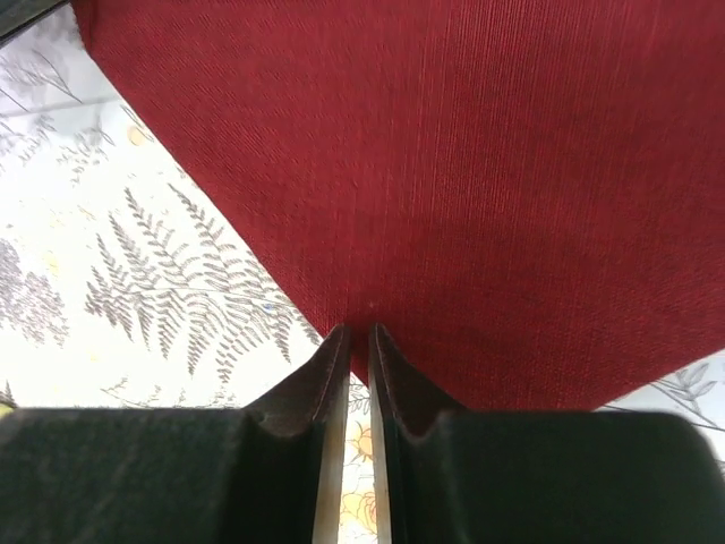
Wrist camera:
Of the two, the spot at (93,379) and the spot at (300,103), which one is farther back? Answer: the spot at (93,379)
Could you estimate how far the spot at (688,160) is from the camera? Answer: 11.5 centimeters
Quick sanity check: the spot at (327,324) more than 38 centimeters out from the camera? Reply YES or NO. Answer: NO
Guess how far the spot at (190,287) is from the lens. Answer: 21.2 centimeters
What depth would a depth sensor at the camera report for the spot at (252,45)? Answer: 15.4 centimeters
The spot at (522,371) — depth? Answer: 14.4 centimeters
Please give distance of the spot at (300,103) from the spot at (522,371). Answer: 11.6 centimeters
